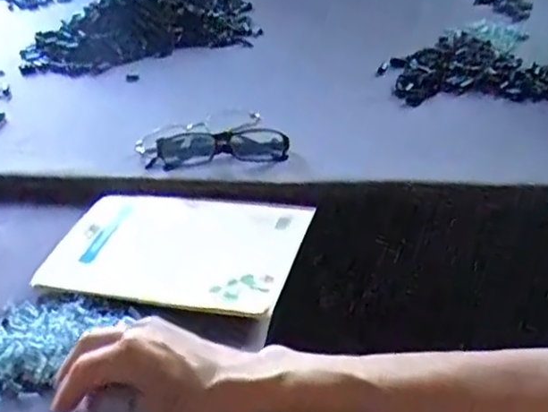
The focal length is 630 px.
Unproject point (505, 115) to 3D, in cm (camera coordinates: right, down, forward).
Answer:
(27.0, -10.5, 72.5)

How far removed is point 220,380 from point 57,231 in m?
0.30

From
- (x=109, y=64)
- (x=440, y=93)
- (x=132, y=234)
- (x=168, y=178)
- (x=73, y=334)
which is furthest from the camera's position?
(x=109, y=64)

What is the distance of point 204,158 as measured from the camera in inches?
25.55

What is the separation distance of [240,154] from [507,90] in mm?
326

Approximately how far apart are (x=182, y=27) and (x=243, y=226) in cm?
51.9

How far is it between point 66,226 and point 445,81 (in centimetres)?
45.1

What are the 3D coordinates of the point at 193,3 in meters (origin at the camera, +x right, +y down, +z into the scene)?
(-0.126, -0.316, 0.985)

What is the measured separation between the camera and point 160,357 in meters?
0.37

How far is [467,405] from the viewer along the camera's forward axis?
0.35m

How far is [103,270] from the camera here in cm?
53.4

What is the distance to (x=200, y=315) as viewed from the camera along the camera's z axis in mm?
496

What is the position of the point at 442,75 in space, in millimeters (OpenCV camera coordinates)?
(199, -154, 737)

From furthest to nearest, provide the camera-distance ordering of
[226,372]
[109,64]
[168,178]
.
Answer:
[109,64], [168,178], [226,372]

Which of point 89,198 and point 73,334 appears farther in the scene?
point 89,198

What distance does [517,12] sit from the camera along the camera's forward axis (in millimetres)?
951

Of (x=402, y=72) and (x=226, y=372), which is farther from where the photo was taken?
(x=402, y=72)

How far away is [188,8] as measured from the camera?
3.170 feet

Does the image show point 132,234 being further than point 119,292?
Yes

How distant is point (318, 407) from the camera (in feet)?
1.20

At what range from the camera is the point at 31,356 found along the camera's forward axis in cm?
46.7

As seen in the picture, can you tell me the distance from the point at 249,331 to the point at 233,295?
0.03 metres

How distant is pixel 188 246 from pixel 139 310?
0.242 ft
